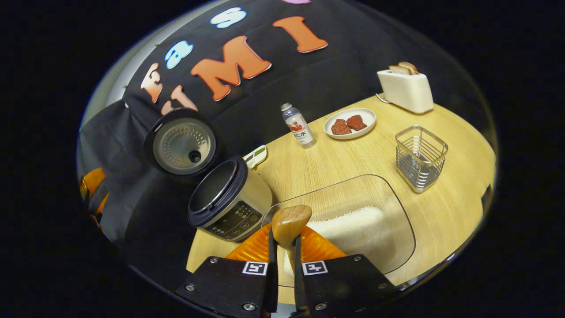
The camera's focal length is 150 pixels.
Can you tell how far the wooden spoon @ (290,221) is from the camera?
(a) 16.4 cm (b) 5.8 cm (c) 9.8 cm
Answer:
(c)
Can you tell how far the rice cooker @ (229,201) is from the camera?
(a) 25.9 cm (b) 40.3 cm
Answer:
(a)
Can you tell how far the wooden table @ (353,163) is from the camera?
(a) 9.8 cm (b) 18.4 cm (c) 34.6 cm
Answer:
(c)
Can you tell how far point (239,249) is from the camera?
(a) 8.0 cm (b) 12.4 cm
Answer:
(a)
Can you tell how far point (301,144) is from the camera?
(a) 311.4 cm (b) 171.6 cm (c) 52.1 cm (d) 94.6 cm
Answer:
(c)
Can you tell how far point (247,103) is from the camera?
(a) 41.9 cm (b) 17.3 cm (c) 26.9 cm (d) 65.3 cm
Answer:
(d)
